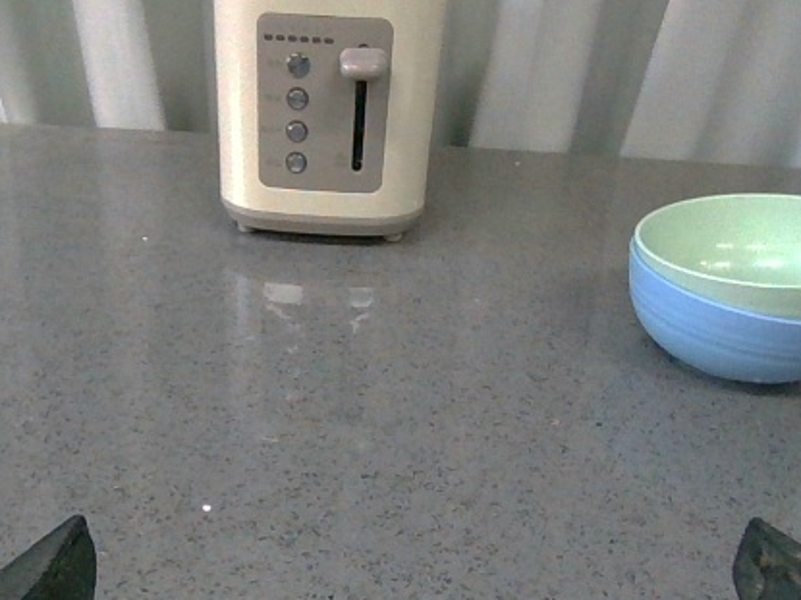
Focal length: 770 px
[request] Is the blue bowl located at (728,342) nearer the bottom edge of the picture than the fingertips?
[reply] No.
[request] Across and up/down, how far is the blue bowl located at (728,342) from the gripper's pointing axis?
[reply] Right 7.4 in, then down 4.1 in.
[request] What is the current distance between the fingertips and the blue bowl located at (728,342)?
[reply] 13.3 in.
